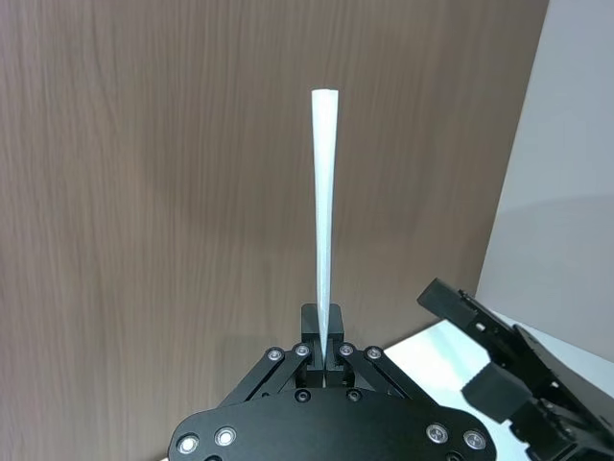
Does the gap between the lens and the point at (381, 399) exceed 0.05 meters?
Answer:
yep
Need to know if the point at (446, 65) is further from the camera than the point at (580, 303).
Answer:
nope
depth check: the point at (57, 62) vs the point at (382, 258), which is farther
Answer:
the point at (382, 258)
The point at (138, 196): more than 0.14 meters from the lens or not?
Answer:
yep
What distance is the point at (401, 39) from the camera at?
Answer:
0.394 meters
